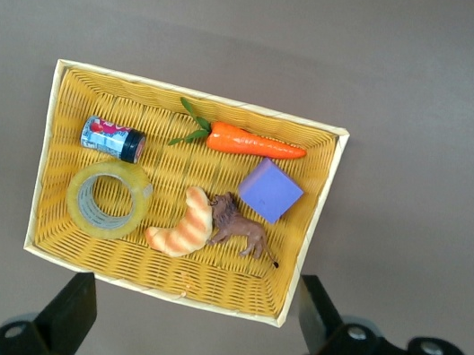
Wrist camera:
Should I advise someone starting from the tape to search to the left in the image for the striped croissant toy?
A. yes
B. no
B.
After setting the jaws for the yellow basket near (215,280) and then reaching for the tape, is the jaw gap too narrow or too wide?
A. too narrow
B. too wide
B.
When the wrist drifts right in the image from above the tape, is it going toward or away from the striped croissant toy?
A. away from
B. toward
B.
